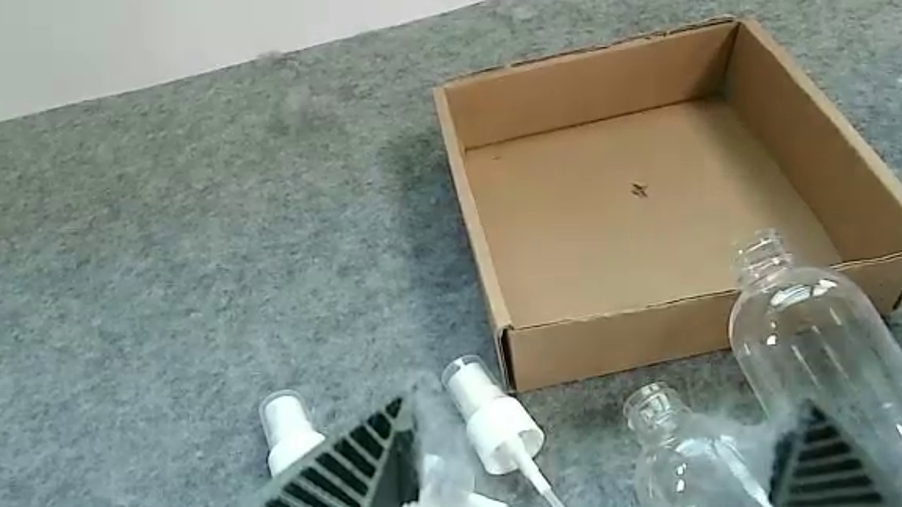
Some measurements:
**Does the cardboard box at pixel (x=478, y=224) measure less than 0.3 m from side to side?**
Yes.

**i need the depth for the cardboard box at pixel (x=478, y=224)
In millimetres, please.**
Around 267 mm.

